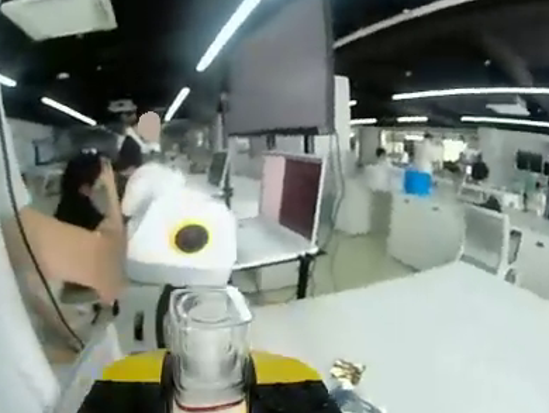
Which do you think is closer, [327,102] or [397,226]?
[327,102]

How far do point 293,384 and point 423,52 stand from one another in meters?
4.844

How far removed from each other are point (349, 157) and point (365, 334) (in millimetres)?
4202

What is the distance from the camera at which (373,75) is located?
483.7 cm

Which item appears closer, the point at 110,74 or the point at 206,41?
the point at 206,41

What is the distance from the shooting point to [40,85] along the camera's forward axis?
3.842 meters

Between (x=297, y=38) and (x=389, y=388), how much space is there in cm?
77.9

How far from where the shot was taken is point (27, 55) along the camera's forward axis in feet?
9.088

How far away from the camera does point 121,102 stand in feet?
15.399

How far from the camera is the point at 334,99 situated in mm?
586

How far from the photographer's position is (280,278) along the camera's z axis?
2273 millimetres

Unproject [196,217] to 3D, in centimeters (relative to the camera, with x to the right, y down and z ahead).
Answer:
(-4.9, 0.7, 18.3)

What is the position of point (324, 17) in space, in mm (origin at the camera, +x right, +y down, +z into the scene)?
(131, -411, 558)

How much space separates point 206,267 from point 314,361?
44.8cm

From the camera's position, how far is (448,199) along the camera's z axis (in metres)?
2.867

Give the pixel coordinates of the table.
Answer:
[525,361]

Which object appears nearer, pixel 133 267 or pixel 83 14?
pixel 133 267

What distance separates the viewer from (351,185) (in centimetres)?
391.1
